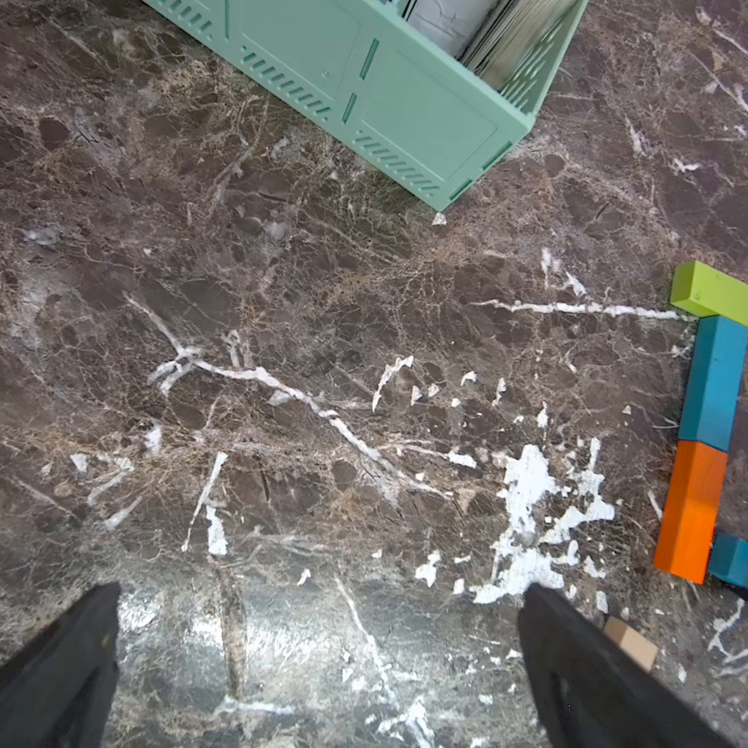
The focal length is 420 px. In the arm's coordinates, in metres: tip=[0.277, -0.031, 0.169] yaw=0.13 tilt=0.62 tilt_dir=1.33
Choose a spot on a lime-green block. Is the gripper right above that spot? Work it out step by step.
Lime-green block: at (705, 292)
Where the gripper would land: (253, 493)
Error right in the picture ≈ 0.324 m
Error up in the picture ≈ 0.126 m
Picture right, in the arm's axes = (cos(yaw), sin(yaw)) = (cos(0.13), sin(0.13)) = (0.992, 0.130)
Picture up, in the arm's axes = (-sin(yaw), cos(yaw)) = (-0.130, 0.992)
Move = error right × picture right + error up × picture up = 0.324 × (0.992, 0.130) + 0.126 × (-0.130, 0.992) = (0.305, 0.167) m
New position = tip + move = (0.277, -0.031) + (0.305, 0.167) = (0.582, 0.136) m
Distance to move = √(0.305² + 0.167²) = 0.348 m
Lined up (within 0.02 m)? 0.348 ≥ 0.02, so no
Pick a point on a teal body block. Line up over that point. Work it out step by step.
Teal body block: at (718, 359)
Where the gripper would land: (253, 493)
Error right in the picture ≈ 0.332 m
Error up in the picture ≈ 0.080 m
Picture right, in the arm's axes = (cos(yaw), sin(yaw)) = (cos(0.13), sin(0.13)) = (0.992, 0.130)
Picture up, in the arm's axes = (-sin(yaw), cos(yaw)) = (-0.130, 0.992)
Move = error right × picture right + error up × picture up = 0.332 × (0.992, 0.130) + 0.080 × (-0.130, 0.992) = (0.319, 0.123) m
New position = tip + move = (0.277, -0.031) + (0.319, 0.123) = (0.596, 0.092) m
Distance to move = √(0.319² + 0.123²) = 0.342 m
Already lined up (within 0.02 m)? 0.342 ≥ 0.02, so no
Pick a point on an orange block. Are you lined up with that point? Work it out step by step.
Orange block: at (693, 500)
Where the gripper would land: (253, 493)
Error right in the picture ≈ 0.303 m
Error up in the picture ≈ -0.013 m
Picture right, in the arm's axes = (cos(yaw), sin(yaw)) = (cos(0.13), sin(0.13)) = (0.992, 0.130)
Picture up, in the arm's axes = (-sin(yaw), cos(yaw)) = (-0.130, 0.992)
Move = error right × picture right + error up × picture up = 0.303 × (0.992, 0.130) + (-0.013) × (-0.130, 0.992) = (0.302, 0.026) m
New position = tip + move = (0.277, -0.031) + (0.302, 0.026) = (0.579, -0.005) m
Distance to move = √(0.302² + 0.026²) = 0.303 m
Lined up (within 0.02 m)? 0.303 ≥ 0.02, so no
